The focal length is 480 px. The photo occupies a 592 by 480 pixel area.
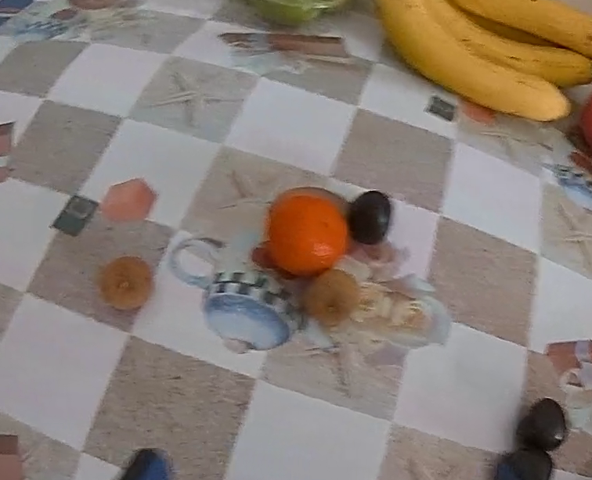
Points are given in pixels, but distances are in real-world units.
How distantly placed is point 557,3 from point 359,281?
11.12 inches

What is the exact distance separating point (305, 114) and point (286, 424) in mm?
188

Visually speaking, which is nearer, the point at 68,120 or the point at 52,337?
the point at 52,337

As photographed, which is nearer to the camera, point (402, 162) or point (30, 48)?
point (402, 162)

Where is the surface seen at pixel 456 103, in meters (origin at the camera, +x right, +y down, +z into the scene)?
(0.112, -0.102, 0.325)

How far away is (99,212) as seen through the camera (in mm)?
254

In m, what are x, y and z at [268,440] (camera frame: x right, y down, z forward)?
(-0.013, 0.090, 0.204)

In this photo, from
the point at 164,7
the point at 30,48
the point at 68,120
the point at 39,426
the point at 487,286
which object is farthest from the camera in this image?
the point at 164,7

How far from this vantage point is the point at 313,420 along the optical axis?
0.21 m

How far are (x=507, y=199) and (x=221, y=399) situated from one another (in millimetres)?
209

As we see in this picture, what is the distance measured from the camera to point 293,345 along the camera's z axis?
0.23m

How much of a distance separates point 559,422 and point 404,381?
0.08 metres

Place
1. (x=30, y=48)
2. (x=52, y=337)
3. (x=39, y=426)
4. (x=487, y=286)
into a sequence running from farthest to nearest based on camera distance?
(x=30, y=48) > (x=487, y=286) > (x=52, y=337) > (x=39, y=426)

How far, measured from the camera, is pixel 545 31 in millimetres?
319

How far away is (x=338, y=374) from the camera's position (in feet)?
0.73

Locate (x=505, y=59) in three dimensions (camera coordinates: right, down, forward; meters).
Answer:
(0.153, -0.142, 0.323)

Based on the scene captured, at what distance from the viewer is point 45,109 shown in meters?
0.29

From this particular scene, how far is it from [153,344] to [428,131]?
21.4 cm

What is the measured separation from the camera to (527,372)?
0.758 feet

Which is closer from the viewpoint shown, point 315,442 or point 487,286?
point 315,442

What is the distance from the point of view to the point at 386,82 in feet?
1.07

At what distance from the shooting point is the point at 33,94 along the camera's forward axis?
292mm

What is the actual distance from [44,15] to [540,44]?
414 mm
